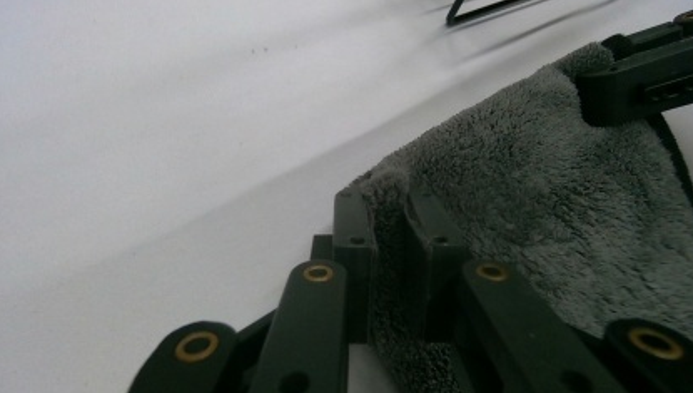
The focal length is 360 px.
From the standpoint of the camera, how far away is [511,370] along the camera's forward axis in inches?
1.97

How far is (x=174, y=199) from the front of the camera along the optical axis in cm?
12.1

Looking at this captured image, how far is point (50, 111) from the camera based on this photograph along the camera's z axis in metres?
0.123

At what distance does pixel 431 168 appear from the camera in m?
0.109

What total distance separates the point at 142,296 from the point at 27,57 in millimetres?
101

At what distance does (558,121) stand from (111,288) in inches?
6.36

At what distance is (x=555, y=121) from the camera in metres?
0.135

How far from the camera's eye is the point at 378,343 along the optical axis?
93 millimetres

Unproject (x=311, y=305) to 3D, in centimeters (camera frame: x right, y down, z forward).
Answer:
(-0.6, 1.9, 6.2)

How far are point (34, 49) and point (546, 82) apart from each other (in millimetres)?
191

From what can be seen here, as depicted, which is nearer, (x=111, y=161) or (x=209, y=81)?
(x=111, y=161)

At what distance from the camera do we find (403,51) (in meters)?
0.186

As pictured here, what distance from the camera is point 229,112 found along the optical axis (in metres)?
0.142

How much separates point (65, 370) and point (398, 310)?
0.089m

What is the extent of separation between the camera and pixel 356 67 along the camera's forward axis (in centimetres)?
17.1

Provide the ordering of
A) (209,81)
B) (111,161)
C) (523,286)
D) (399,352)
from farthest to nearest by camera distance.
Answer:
(209,81), (111,161), (399,352), (523,286)

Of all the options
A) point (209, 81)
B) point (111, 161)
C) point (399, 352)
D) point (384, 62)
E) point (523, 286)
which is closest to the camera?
point (523, 286)

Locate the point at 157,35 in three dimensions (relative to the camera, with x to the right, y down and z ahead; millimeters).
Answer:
(-79, -67, 149)

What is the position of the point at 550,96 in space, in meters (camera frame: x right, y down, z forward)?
(0.076, -0.037, 0.135)

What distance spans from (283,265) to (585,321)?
0.093 meters

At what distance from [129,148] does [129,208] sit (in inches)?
0.92

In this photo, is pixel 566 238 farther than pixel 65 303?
Yes

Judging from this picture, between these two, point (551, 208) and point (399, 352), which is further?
point (551, 208)
